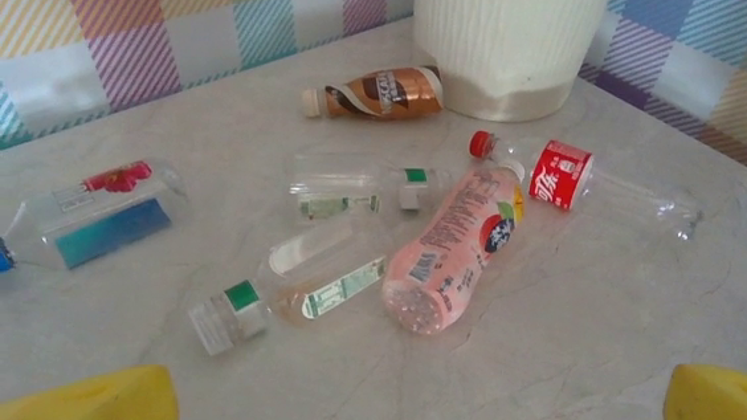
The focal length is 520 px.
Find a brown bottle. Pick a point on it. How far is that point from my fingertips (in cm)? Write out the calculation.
Where the fingertips would meet: pixel (420, 393), depth ≈ 9.3 cm
Brown bottle: pixel (376, 93), depth ≈ 60.0 cm
Forward = object depth - fingertip depth = 60.0 - 9.3 = 50.7 cm
Right of the fingertips ≈ -4.6 cm
Down from the fingertips ≈ -15.4 cm
Total distance = √(forward² + right² + down²) = √(50.7² + (-4.6)² + (-15.4)²) = 53.2 cm
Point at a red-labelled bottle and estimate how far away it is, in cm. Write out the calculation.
Pixel: (570, 175)
Opposite edges: (470, 141), (696, 225)
Apparent size = √((696 - 470)² + (225 - 141)²) = 241 px
Real size ≈ 25.8 cm
Depth = focal length × real size / apparent size = 520 × 25.8 / 241 = 55.7 cm
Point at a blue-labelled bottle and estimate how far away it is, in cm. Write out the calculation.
Pixel: (99, 215)
Opposite edges: (79, 182), (111, 252)
Apparent size = √((111 - 79)² + (252 - 182)²) = 77 px
Real size ≈ 6.6 cm
Depth = focal length × real size / apparent size = 520 × 6.6 / 77 = 44.6 cm
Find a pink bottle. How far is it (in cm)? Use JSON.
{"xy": [457, 248], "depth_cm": 41.8}
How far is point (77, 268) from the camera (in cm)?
44.0
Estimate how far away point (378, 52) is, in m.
0.760
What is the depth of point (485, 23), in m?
0.565
